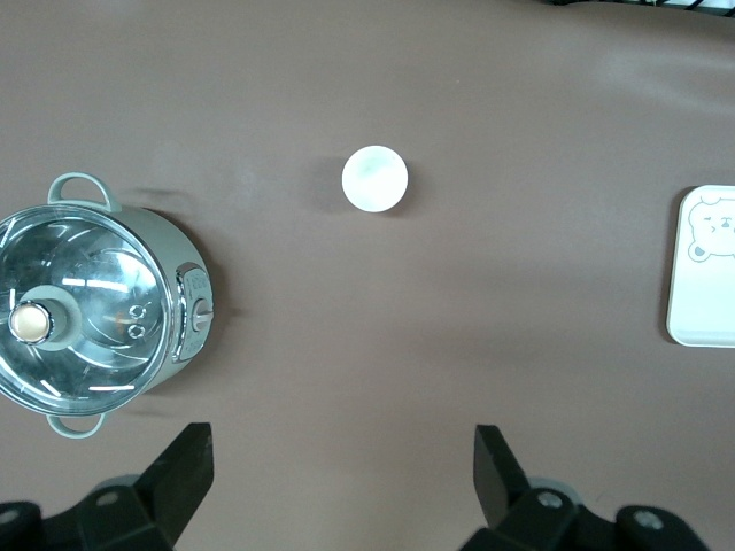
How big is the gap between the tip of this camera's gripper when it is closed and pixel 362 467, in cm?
53.1

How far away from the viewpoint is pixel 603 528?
3.98 inches

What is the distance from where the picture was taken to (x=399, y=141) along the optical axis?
60.1cm

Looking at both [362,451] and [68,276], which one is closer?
[68,276]

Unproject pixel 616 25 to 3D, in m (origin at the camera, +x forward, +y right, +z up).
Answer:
(0.580, 0.322, 0.335)

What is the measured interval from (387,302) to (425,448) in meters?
0.222

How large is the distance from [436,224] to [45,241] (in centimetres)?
48.4

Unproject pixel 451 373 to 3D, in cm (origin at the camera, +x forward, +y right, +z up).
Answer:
(63.4, 11.5, -13.3)

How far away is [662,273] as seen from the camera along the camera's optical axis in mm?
615

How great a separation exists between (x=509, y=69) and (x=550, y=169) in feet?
0.471

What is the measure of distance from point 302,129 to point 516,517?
578mm

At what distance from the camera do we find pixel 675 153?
59.7 cm

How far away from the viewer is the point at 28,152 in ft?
1.994

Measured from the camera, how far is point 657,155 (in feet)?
1.962

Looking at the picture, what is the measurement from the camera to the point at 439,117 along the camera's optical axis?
1.958 ft

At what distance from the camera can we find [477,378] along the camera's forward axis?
0.634 metres

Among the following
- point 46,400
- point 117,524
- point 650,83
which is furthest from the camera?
point 650,83

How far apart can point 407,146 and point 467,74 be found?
0.407 ft

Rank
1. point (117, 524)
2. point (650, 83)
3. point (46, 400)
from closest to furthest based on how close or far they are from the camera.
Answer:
point (117, 524), point (46, 400), point (650, 83)

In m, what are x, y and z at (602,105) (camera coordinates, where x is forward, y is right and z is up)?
(0.592, 0.310, 0.235)

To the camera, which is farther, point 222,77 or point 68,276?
point 222,77

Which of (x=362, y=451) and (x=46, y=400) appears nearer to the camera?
(x=46, y=400)

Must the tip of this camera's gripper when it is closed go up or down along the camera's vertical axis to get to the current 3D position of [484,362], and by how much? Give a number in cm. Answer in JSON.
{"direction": "down", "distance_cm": 5.4}

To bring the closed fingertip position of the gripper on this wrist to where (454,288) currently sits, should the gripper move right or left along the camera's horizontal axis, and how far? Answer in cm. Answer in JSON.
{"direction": "right", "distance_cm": 12.6}

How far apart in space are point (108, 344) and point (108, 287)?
0.072 metres

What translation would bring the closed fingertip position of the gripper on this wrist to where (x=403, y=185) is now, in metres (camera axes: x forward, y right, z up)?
(0.359, 0.049, 0.174)

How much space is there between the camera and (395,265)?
2.031ft
